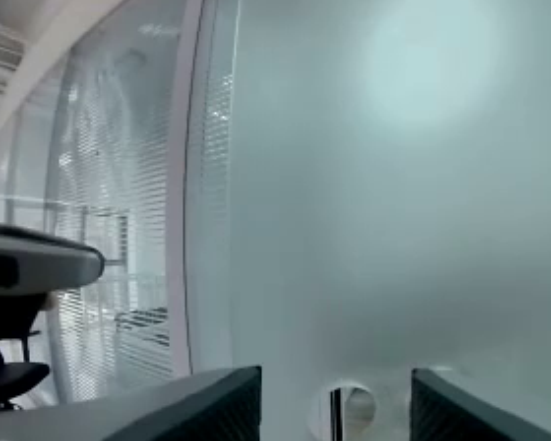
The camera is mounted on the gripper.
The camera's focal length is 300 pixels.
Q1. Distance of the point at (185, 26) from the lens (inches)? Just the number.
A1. 36.1

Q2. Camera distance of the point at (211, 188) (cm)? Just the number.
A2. 79.3

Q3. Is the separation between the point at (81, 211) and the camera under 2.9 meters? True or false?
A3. true

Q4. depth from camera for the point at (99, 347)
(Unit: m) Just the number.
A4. 1.083

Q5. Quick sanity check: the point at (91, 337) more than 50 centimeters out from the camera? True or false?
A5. true

